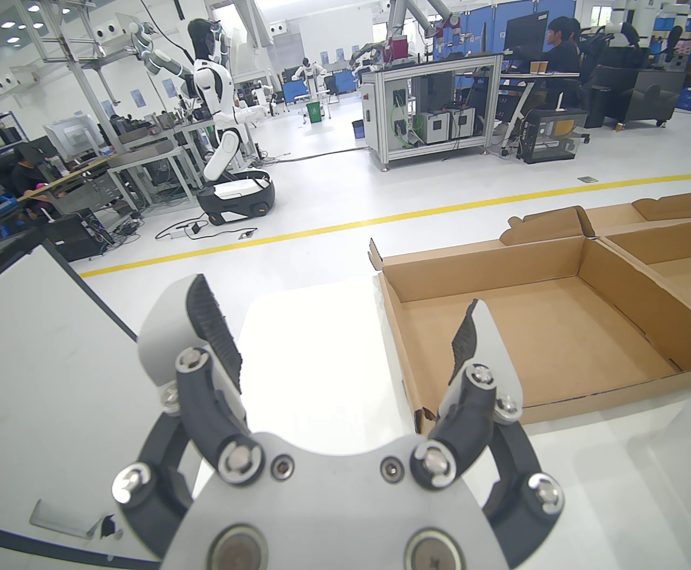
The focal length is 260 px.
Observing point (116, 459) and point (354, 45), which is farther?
point (354, 45)

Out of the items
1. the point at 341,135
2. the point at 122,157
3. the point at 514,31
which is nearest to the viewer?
the point at 514,31

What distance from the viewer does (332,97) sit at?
19.459ft

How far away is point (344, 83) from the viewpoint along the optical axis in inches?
221.03

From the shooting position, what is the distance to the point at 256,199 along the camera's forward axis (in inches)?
93.23

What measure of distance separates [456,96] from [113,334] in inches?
158.99

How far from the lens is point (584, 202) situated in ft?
5.84

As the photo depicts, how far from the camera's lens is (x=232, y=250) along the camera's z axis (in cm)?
207.0

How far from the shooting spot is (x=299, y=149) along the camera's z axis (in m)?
4.09

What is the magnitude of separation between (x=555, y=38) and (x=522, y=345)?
3.65 meters

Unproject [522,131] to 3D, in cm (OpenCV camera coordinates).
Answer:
(181.0, -153.7, 239.9)

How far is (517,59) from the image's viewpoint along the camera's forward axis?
2206 millimetres

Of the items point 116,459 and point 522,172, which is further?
point 522,172

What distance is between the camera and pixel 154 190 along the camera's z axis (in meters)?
3.46

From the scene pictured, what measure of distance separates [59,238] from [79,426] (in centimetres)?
314.6

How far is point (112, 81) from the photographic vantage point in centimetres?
351.4

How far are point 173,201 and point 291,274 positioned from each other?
2661 mm

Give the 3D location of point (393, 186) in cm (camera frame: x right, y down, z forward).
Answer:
(55.0, -98.7, 247.6)

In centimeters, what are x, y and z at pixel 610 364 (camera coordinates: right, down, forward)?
(31.7, 8.8, 27.6)

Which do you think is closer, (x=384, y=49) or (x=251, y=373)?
(x=251, y=373)

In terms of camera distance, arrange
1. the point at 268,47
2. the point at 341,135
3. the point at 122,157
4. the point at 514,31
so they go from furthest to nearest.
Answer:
the point at 268,47, the point at 341,135, the point at 122,157, the point at 514,31

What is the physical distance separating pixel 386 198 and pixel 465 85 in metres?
2.19

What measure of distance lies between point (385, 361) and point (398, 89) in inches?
119.37
